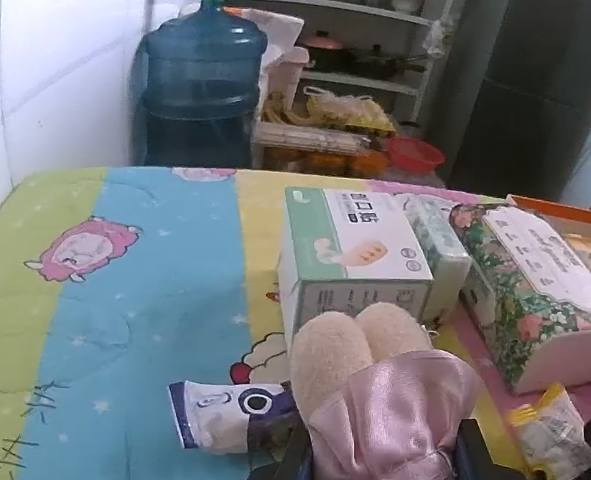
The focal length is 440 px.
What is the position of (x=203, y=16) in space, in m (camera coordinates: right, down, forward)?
(-0.215, -0.476, 0.850)

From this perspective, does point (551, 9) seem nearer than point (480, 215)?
No

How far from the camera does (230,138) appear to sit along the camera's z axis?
0.991 m

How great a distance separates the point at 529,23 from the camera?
1.580 meters

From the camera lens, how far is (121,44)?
2.353ft

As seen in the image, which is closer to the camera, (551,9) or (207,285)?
(207,285)

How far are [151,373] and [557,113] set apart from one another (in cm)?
220.0

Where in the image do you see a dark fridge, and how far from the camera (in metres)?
[533,64], 1.687 metres

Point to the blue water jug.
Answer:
[203, 93]

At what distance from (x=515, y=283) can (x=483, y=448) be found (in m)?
0.170

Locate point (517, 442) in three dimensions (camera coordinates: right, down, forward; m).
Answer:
(0.117, 0.107, 0.198)

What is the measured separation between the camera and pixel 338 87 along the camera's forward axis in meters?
2.073

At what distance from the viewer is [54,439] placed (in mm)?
181

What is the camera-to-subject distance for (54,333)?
0.780 feet

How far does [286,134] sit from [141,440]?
0.902 m

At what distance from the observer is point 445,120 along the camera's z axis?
2.083 metres

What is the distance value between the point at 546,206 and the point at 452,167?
1.688 metres

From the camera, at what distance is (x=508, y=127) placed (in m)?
1.869

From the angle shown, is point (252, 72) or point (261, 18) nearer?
point (252, 72)
